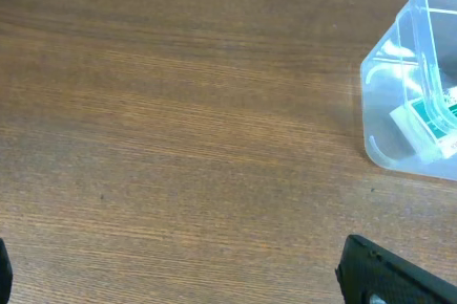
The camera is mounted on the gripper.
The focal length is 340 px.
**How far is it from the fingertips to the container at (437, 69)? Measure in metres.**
Close to 0.213m.

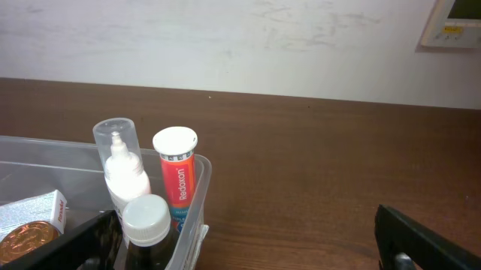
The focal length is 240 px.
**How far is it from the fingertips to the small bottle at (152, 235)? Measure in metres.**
Close to 0.088m.

